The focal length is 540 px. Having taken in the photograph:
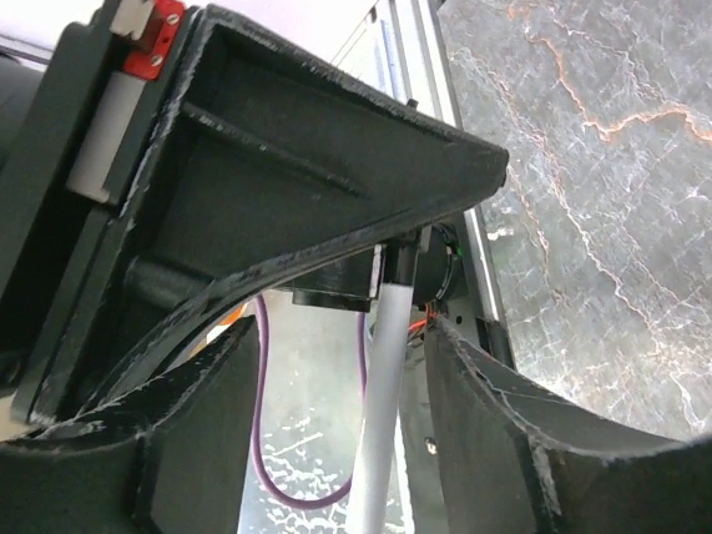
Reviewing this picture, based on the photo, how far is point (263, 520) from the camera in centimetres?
60.8

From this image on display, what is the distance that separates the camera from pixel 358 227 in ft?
0.437

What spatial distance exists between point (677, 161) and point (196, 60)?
0.258 metres

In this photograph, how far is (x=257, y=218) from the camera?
132mm

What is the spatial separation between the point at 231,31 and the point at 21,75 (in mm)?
54

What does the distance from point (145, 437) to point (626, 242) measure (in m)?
0.290

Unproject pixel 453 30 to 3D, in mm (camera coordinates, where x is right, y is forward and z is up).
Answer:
(81, 452, 198)

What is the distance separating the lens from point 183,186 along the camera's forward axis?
0.130 meters

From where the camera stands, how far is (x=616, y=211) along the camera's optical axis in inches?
11.98

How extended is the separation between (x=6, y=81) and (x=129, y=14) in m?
0.038

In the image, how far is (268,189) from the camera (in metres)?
0.132

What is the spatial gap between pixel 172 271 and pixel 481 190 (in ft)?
0.256

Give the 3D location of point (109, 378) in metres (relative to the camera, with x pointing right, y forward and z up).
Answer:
(-0.054, 0.117, -0.025)

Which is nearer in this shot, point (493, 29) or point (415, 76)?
point (493, 29)

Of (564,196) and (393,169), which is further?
(564,196)

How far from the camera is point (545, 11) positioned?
14.53 inches

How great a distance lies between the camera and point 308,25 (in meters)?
0.576

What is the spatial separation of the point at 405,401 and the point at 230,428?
33.9 centimetres

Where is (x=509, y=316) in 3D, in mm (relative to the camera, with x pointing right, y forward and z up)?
(101, 359, -33)

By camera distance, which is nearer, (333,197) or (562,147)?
(333,197)

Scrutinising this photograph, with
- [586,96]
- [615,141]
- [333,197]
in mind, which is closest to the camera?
[333,197]

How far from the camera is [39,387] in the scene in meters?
0.113

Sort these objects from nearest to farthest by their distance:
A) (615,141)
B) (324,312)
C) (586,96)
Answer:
(615,141) → (586,96) → (324,312)
